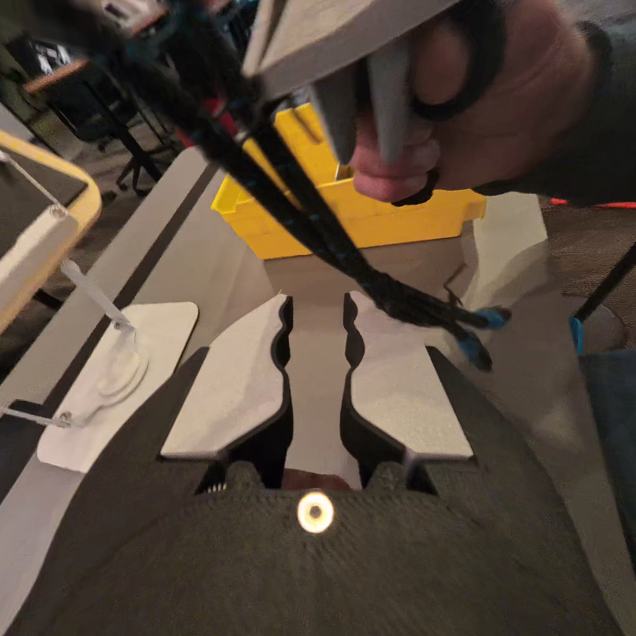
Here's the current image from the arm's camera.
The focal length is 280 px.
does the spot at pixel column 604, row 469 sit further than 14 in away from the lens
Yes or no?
No

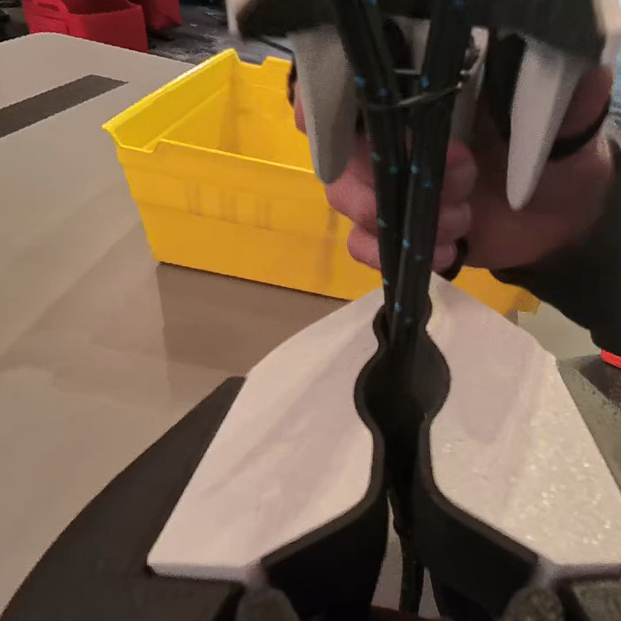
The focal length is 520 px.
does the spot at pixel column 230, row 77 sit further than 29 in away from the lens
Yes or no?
No

